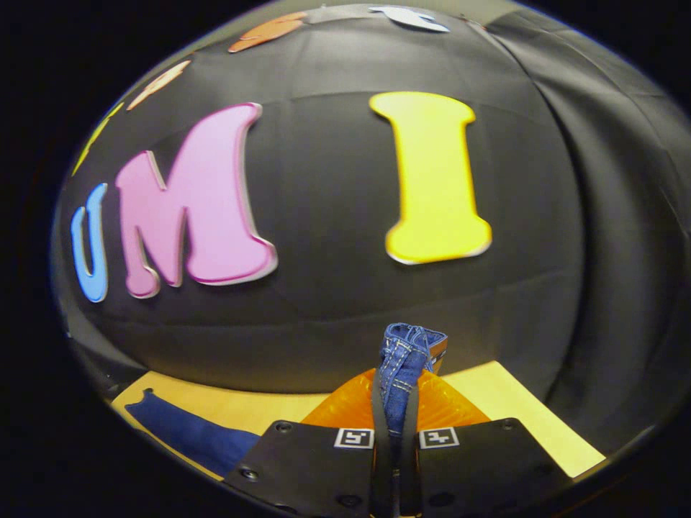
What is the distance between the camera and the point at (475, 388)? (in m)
0.353 m
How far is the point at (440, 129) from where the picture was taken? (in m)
0.306 m
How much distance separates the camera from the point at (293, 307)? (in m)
0.378 m
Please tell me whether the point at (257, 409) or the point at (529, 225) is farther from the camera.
The point at (257, 409)
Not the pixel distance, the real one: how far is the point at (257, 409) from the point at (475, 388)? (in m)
0.503 m
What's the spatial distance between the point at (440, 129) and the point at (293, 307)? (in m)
0.423 m
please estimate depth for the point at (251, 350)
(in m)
0.413 m
